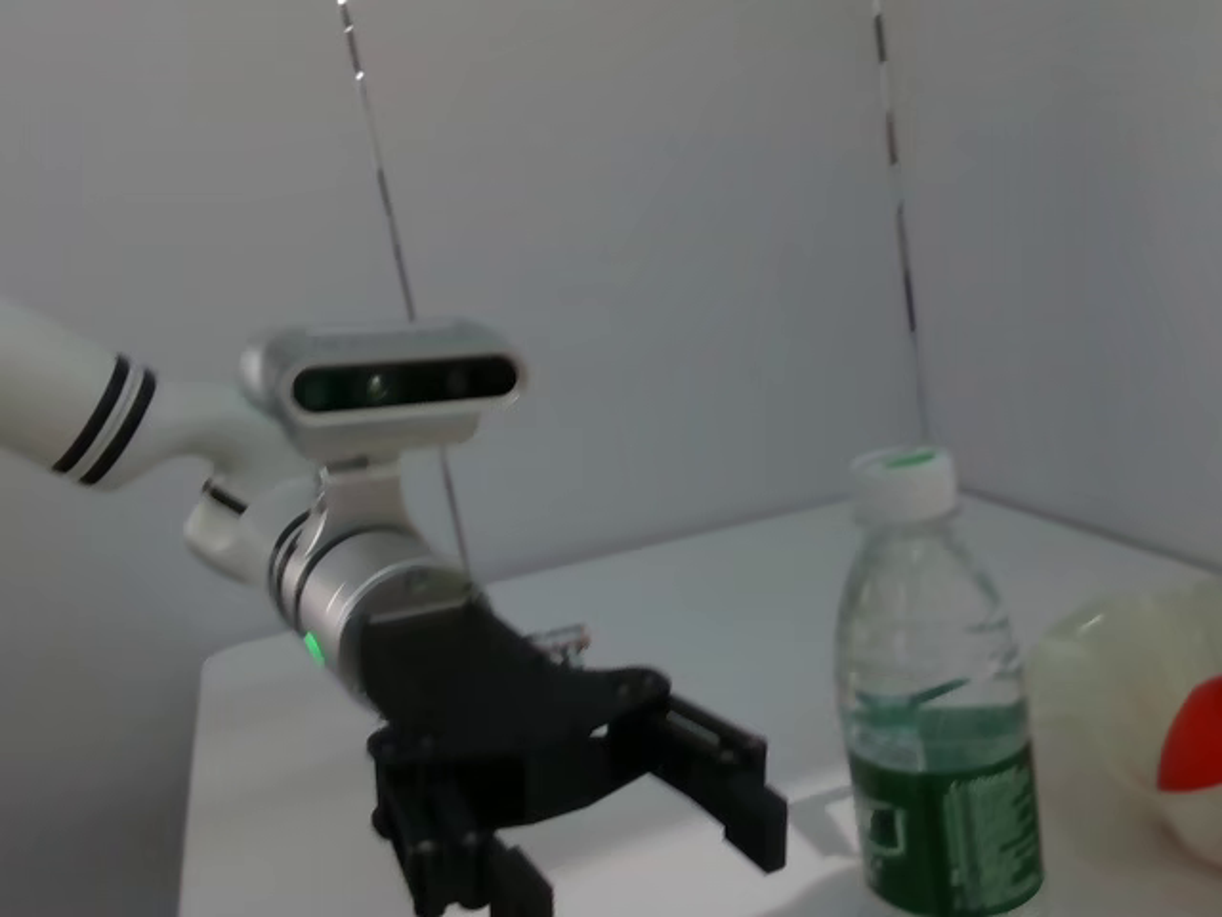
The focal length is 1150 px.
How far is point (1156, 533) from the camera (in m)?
0.748
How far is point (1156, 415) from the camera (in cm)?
72.2
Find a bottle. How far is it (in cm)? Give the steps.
Position in the image: (927, 650)
Opposite edges: (838, 697), (1020, 676)
Span in pixels = √((1020 − 838)² + (697 − 676)²) = 183 px
True span ≈ 5.6 cm
Distance = focal length × true span / span in pixels = 1150 × 5.6 / 183 = 35.2 cm
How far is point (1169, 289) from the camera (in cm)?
68.6
